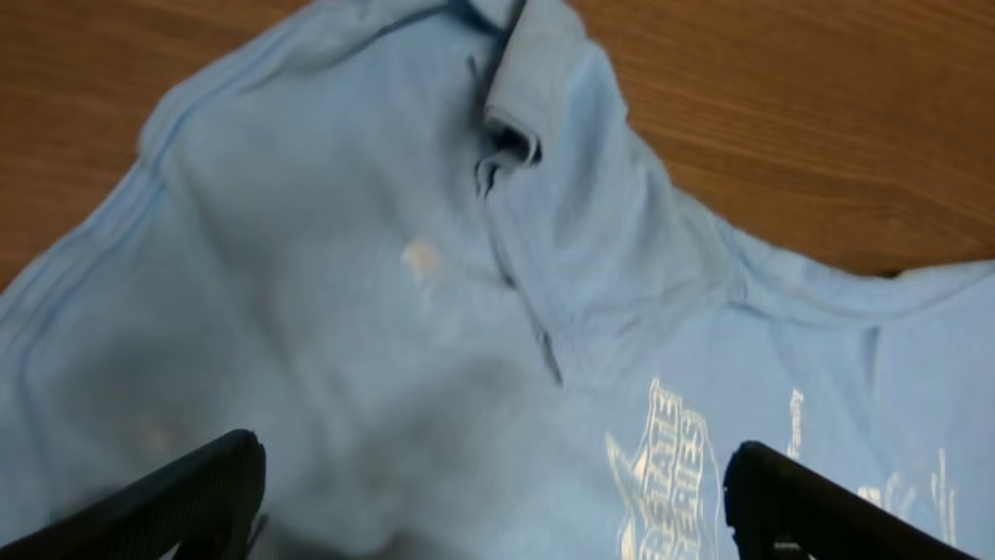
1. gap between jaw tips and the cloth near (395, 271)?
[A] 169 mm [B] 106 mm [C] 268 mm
[B] 106 mm
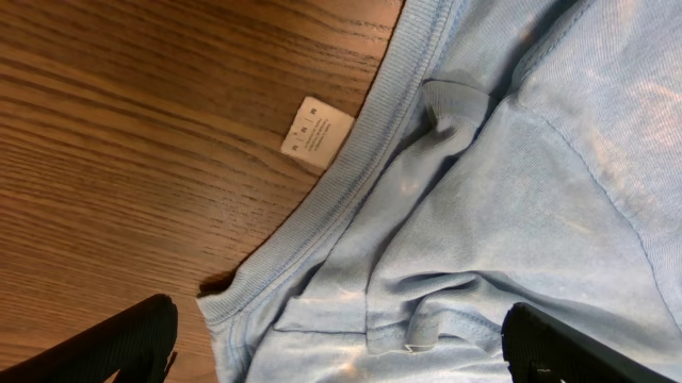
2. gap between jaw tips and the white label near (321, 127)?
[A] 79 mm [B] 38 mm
[A] 79 mm
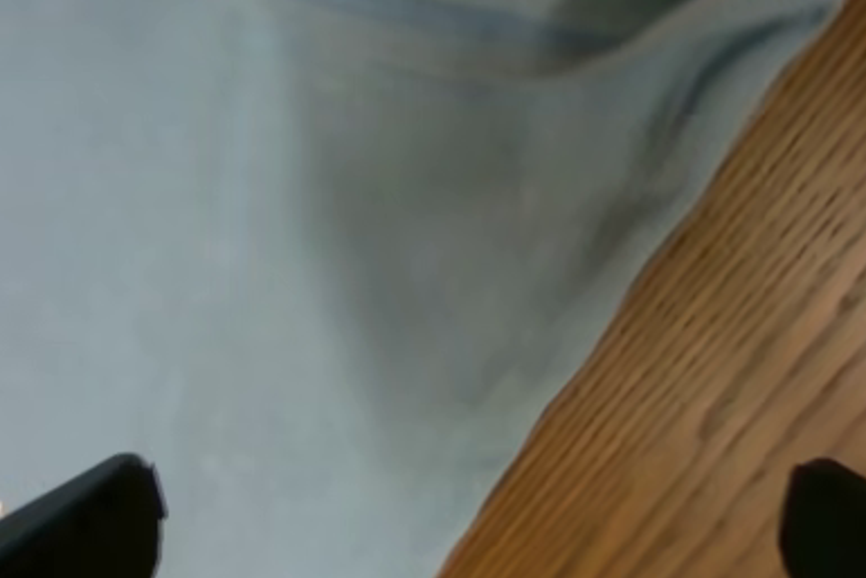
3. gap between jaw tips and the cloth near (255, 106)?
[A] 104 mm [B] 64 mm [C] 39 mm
[A] 104 mm
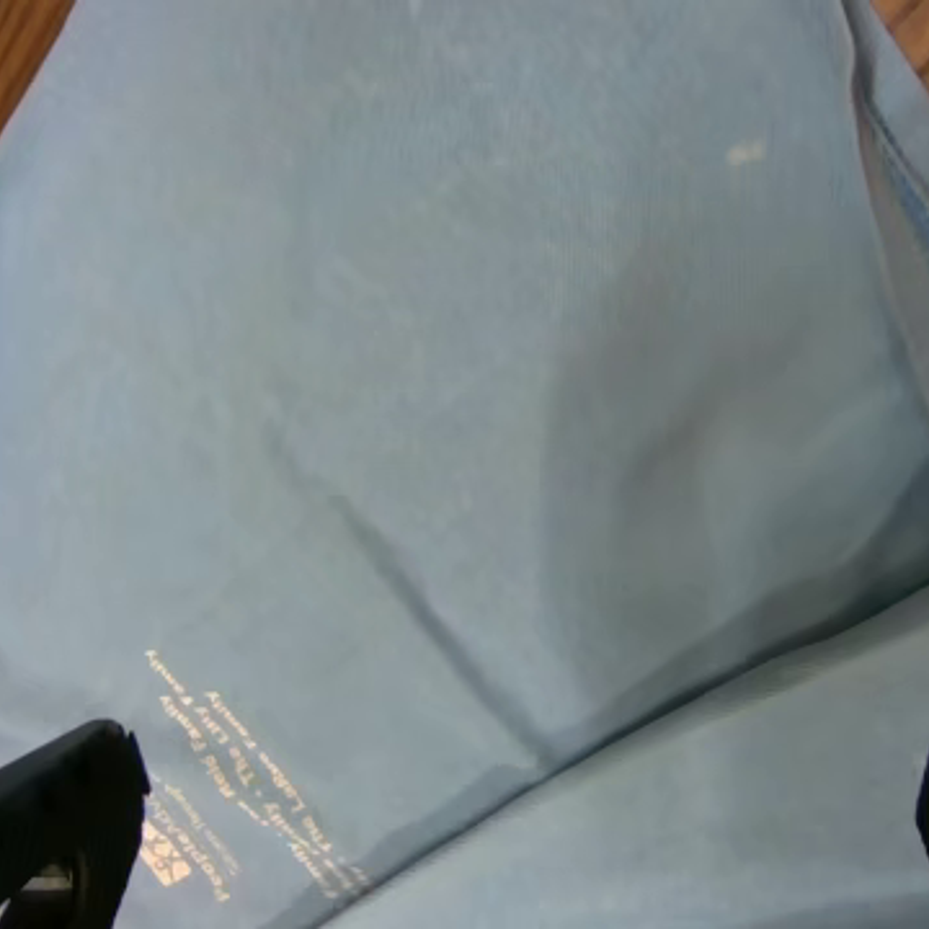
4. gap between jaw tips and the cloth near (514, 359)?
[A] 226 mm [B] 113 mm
[B] 113 mm
